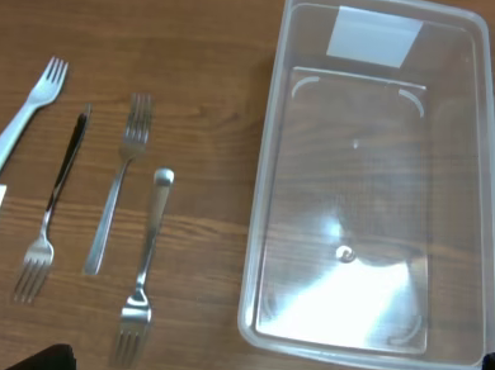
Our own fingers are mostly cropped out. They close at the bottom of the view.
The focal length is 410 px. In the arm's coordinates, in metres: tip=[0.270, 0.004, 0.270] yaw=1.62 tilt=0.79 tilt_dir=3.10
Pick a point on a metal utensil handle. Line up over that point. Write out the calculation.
Metal utensil handle: at (164, 176)
Spot straight below the gripper: (249, 363)
Gap right in the picture ≈ -0.089 m
Gap up in the picture ≈ 0.173 m
Picture right, in the arm's axes = (cos(yaw), sin(yaw)) = (cos(1.62), sin(1.62)) = (-0.049, 0.999)
Picture up, in the arm's axes = (-sin(yaw), cos(yaw)) = (-0.999, -0.049)
Move = gap right × picture right + gap up × picture up = -0.089 × (-0.049, 0.999) + 0.173 × (-0.999, -0.049) = (-0.168, -0.097) m
New position = tip + move = (0.270, 0.004) + (-0.168, -0.097) = (0.102, -0.093) m
Distance to move = √((-0.168)² + (-0.097)²) = 0.194 m
Lined up to begin with (within 0.02 m)? 0.194 ≥ 0.02, so no
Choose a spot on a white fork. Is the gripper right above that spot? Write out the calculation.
White fork: at (45, 91)
Spot straight below the gripper: (249, 363)
Gap right in the picture ≈ -0.216 m
Gap up in the picture ≈ 0.261 m
Picture right, in the arm's axes = (cos(yaw), sin(yaw)) = (cos(1.62), sin(1.62)) = (-0.049, 0.999)
Picture up, in the arm's axes = (-sin(yaw), cos(yaw)) = (-0.999, -0.049)
Move = gap right × picture right + gap up × picture up = -0.216 × (-0.049, 0.999) + 0.261 × (-0.999, -0.049) = (-0.250, -0.229) m
New position = tip + move = (0.270, 0.004) + (-0.250, -0.229) = (0.020, -0.225) m
Distance to move = √((-0.250)² + (-0.229)²) = 0.339 m
Lined up (within 0.02 m)? 0.339 ≥ 0.02, so no
